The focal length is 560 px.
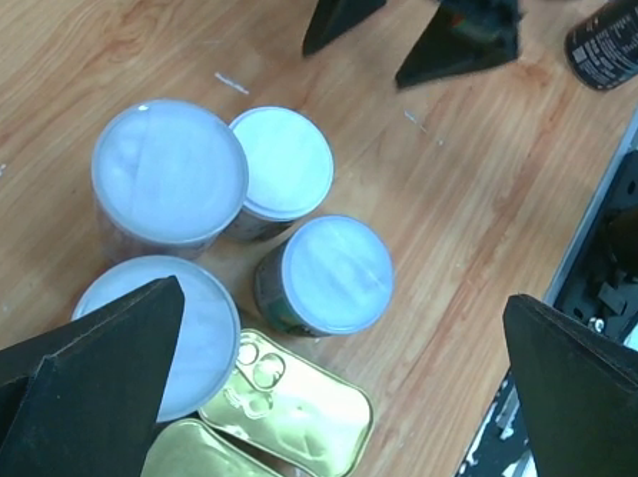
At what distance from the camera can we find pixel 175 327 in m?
0.149

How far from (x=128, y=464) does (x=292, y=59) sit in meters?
0.349

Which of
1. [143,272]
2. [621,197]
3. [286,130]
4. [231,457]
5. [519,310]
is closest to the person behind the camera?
[519,310]

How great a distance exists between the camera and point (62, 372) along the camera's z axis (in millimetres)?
89

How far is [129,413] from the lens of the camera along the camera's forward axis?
11.8 centimetres

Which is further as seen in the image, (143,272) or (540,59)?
(540,59)

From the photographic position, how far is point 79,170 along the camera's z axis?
1.135 ft

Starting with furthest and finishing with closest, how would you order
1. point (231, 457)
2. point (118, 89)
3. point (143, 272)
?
point (118, 89) → point (231, 457) → point (143, 272)

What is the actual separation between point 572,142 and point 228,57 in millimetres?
319

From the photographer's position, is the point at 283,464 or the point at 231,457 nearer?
the point at 231,457

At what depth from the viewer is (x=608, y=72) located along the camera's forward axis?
0.499 m

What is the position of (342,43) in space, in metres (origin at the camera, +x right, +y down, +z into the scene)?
(0.019, -0.154, 0.436)

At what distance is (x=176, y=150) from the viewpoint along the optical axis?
0.804 feet

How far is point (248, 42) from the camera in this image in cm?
40.7

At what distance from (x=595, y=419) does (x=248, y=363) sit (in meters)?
0.234

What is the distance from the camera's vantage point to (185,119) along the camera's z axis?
0.821 ft

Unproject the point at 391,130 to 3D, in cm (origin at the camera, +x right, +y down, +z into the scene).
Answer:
(5.7, -8.4, 43.4)

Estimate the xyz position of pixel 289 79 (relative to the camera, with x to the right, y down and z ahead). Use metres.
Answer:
(-0.021, -0.118, 0.412)

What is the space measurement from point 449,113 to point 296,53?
13.6 cm

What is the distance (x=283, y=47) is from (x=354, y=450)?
28.5 cm

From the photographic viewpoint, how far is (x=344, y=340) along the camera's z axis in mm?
382

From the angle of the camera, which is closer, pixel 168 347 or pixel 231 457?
pixel 168 347

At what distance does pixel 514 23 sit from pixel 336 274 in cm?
17.1
